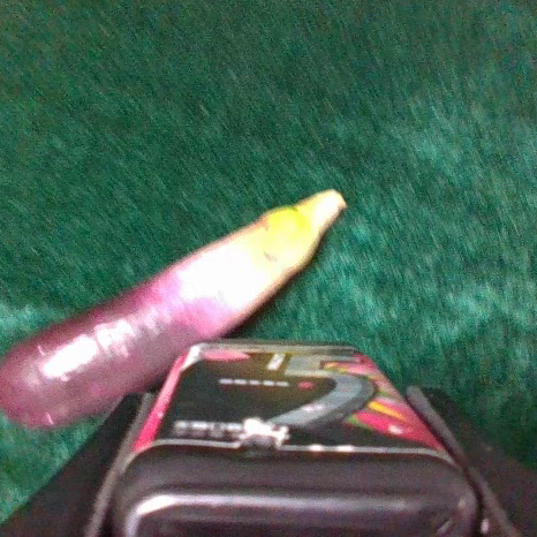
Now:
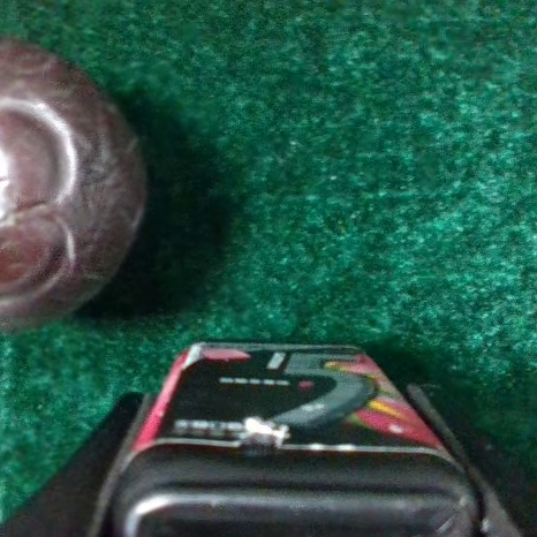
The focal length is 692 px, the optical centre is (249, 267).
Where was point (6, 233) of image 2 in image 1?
out of view
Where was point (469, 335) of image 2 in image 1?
out of view
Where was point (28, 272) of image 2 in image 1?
out of view
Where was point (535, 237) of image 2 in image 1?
out of view
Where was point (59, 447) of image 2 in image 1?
out of view
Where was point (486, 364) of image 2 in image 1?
out of view
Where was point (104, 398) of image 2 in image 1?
out of view
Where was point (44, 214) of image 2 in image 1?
out of view
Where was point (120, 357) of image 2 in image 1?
out of view
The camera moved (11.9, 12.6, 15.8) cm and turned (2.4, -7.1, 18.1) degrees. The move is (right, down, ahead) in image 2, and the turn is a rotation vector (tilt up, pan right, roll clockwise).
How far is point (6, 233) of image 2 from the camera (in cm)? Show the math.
In image 1: out of view, so can't triangulate
Estimated depth: about 12.1 cm
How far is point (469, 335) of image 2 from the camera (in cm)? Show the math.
In image 1: out of view, so can't triangulate
Estimated depth: about 17.7 cm
